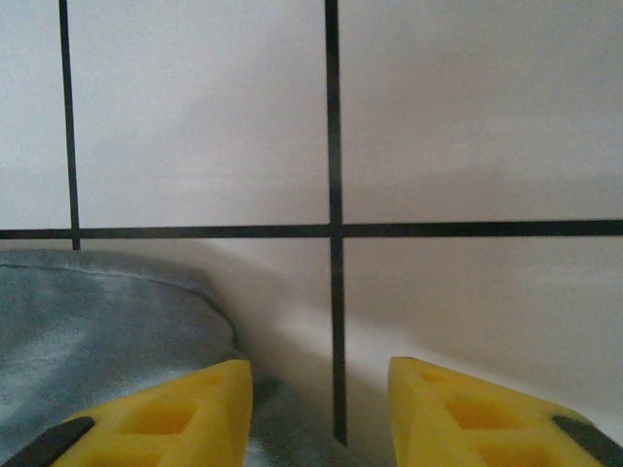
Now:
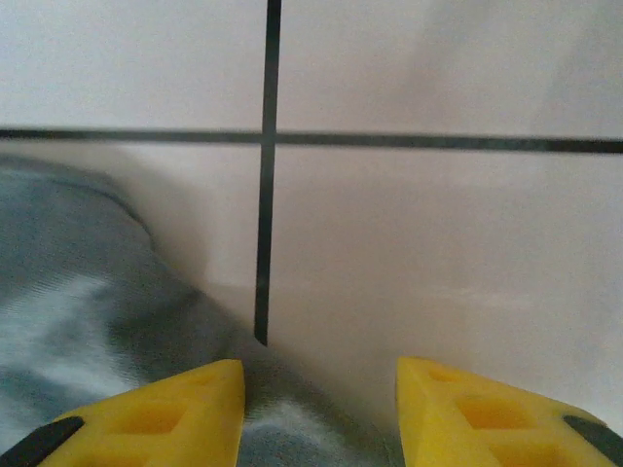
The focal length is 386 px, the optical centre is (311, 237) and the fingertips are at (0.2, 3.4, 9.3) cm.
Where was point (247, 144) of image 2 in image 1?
[319, 236]
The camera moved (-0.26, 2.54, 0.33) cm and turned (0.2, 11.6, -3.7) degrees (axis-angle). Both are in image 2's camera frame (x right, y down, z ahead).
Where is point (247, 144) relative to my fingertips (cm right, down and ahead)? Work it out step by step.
Match in image 1: (319, 236)
Lens distortion: small
Without the rotation = (319, 236) rotated by (-0.2, -11.6, 3.7) degrees = (240, 235)
Disparity in y = 235 - 144 = 91 px
Pixels from centre = 235 - 237 = -2 px
Depth = (focal length · move down - pixels from centre · move ahead) / disparity = (386 · 2.54 - (-2) · 0.33) / 91 = (980.44 - (-0.66)) / 91 = 981.1 / 91 = 10.8 cm
Right of the camera = (x - centre x) · depth / focal length = (247 - 311) · 10.8 / 386 = -1.8 cm
Down from the camera = (y - centre y) · depth / focal length = (144 - 237) · 10.8 / 386 = -2.6 cm
From the fingertips = (right, down, depth) - fingertips = (-1.8, -2.6, 10.8) - (0.2, 3.4, 9.3) = (-2.0, -6.0, 1.5) cm
Between the fingers? no
